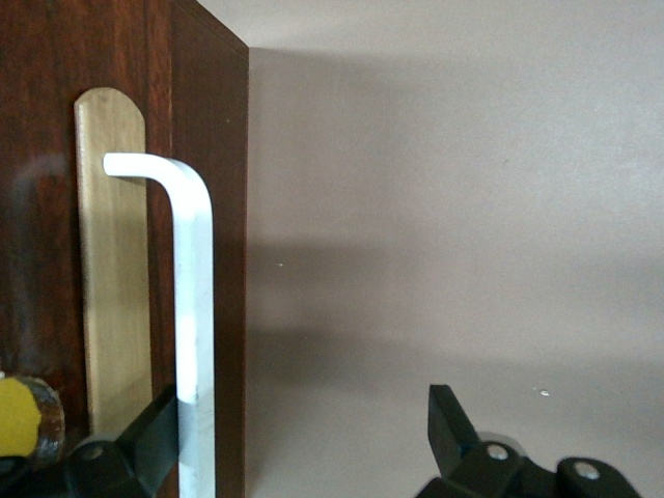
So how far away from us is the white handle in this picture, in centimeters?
12.9 centimeters

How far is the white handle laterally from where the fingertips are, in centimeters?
3.8 centimeters to the left

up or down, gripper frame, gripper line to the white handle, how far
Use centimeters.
8.7 centimeters up

